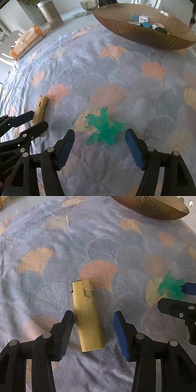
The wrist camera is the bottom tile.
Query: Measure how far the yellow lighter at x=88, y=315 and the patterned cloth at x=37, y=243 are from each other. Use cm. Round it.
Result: Around 14cm.
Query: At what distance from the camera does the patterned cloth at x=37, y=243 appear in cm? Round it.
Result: 16cm, roughly.
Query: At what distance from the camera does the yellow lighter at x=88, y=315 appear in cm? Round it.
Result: About 12cm from the camera.
